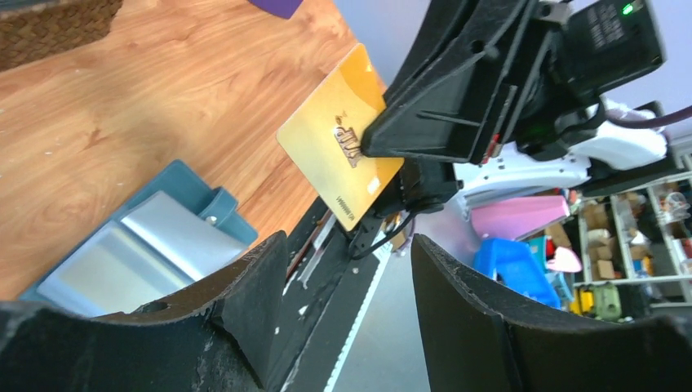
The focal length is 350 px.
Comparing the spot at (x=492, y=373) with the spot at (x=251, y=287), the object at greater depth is the spot at (x=251, y=287).
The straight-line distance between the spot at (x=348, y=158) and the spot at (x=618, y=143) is 0.366m.
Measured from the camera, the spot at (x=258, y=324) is 0.100m away.
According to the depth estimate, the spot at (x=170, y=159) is 0.351m from the camera.
